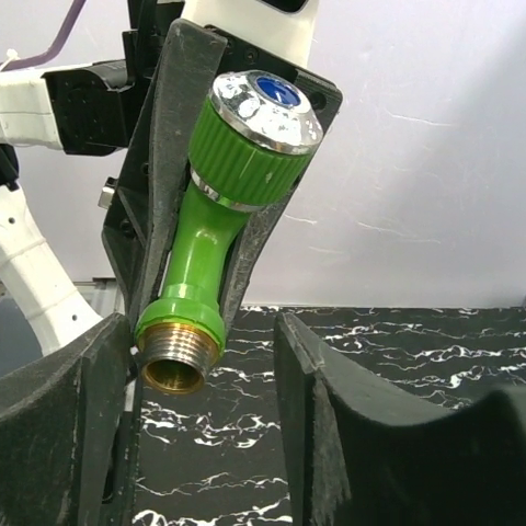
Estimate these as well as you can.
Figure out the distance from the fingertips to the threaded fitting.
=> 1.6 cm
